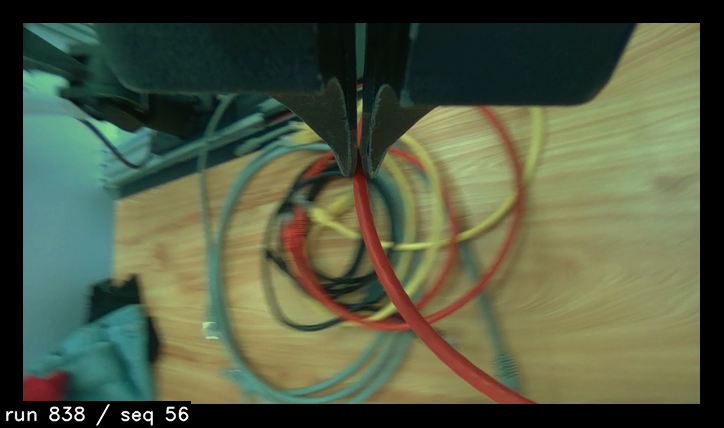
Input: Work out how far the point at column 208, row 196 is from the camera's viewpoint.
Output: 47.5 cm
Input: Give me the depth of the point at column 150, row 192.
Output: 56.7 cm
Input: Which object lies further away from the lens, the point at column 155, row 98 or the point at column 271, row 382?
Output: the point at column 155, row 98
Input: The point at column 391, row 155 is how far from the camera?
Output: 32.2 cm
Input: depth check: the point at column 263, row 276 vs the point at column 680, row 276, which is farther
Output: the point at column 263, row 276
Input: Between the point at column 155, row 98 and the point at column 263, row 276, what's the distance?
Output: 26.7 cm
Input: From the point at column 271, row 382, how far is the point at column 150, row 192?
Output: 38.3 cm
